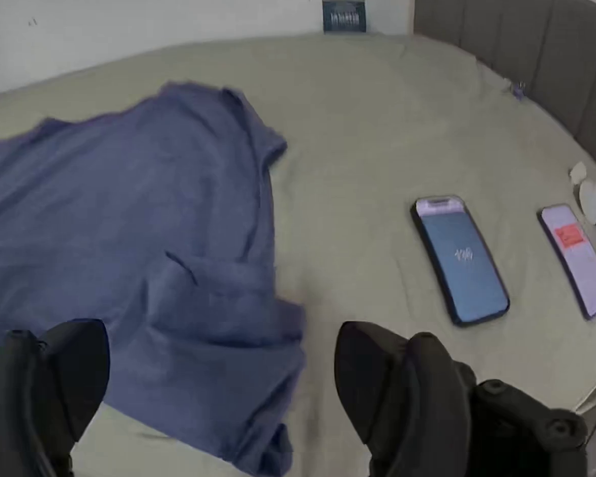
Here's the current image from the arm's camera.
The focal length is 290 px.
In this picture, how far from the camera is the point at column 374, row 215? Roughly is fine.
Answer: ~12 in
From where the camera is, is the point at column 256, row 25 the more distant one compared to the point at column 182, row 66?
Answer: yep
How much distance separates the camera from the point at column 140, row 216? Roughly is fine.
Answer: ~12 in
